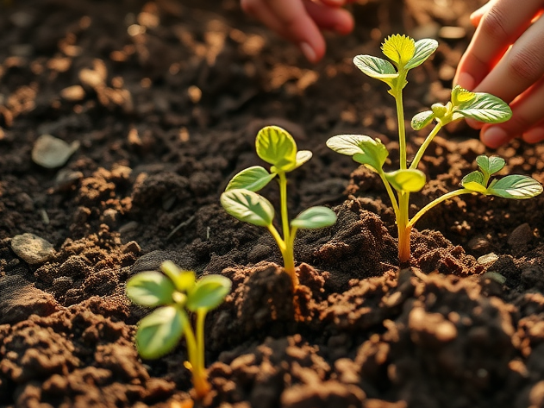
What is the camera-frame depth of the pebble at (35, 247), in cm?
53.0
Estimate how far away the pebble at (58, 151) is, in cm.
59.8
